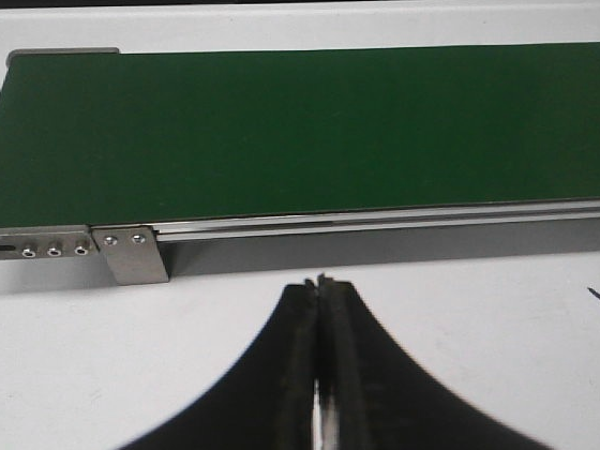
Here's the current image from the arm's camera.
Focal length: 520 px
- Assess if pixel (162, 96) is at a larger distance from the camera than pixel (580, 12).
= no
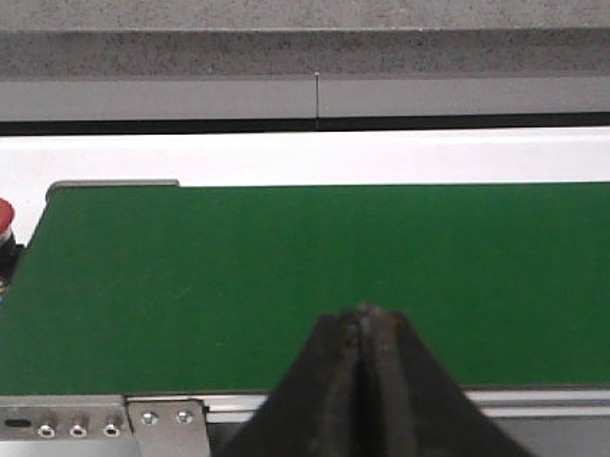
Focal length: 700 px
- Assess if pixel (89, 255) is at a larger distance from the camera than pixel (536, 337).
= yes
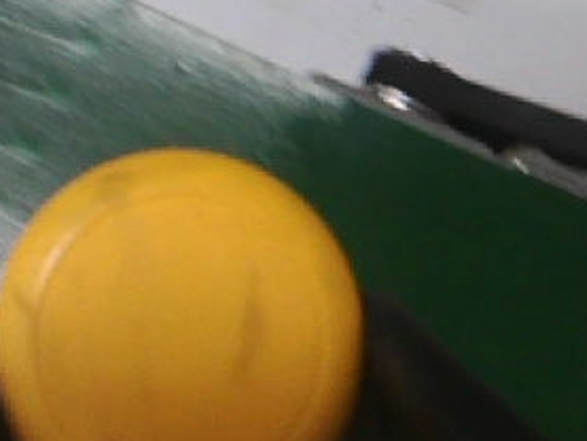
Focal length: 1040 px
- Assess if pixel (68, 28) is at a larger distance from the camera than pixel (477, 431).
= yes
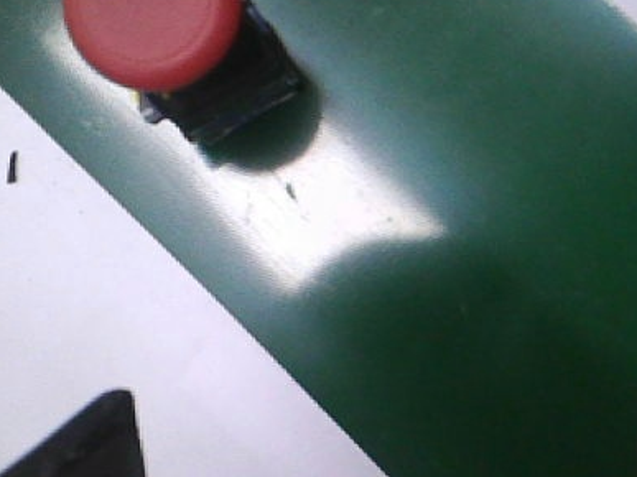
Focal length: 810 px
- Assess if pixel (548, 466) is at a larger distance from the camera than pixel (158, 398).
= no
